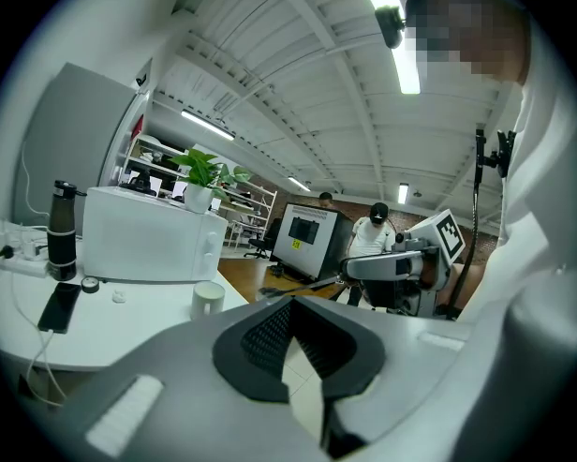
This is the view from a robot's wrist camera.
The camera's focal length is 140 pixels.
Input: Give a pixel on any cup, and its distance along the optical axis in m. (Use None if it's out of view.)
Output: <207, 297>, 0.29 m
